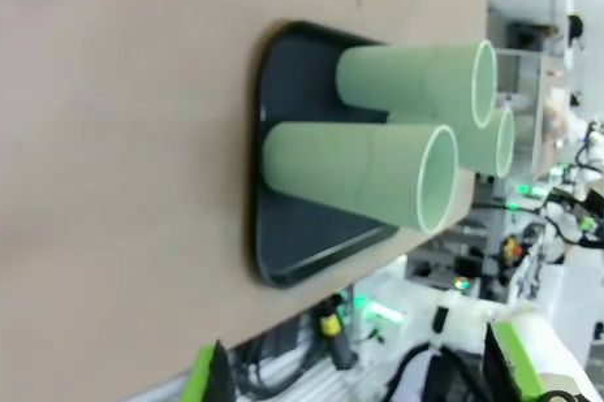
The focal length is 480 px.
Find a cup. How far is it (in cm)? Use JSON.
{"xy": [392, 174], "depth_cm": 35.2}
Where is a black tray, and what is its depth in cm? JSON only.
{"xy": [302, 237], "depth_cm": 49.7}
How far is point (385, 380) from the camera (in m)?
1.184
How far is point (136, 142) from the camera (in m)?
0.317
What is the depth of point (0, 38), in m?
0.220
